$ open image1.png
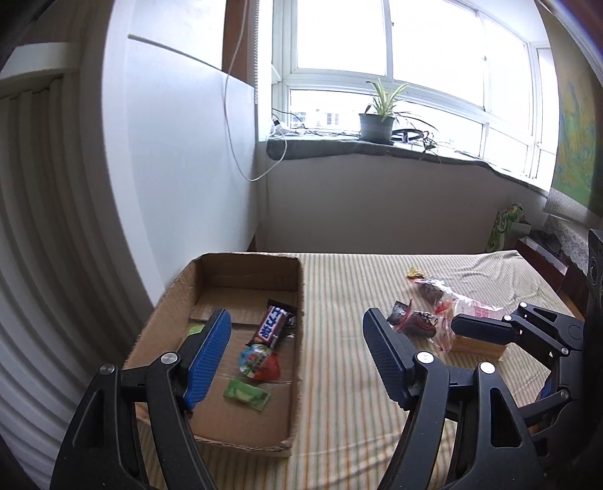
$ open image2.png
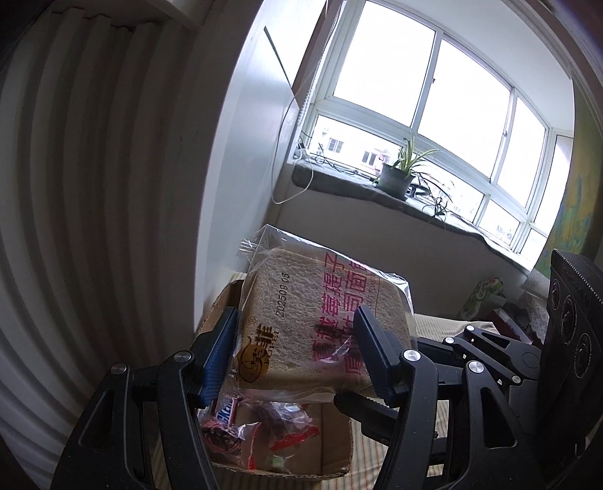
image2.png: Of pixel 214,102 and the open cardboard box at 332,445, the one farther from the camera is the open cardboard box at 332,445.
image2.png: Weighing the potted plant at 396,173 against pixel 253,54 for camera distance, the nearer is pixel 253,54.
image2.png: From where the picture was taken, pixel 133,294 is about 21.7 cm away.
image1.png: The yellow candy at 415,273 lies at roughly 38.5 cm from the camera.
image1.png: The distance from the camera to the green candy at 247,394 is 20.2 cm.
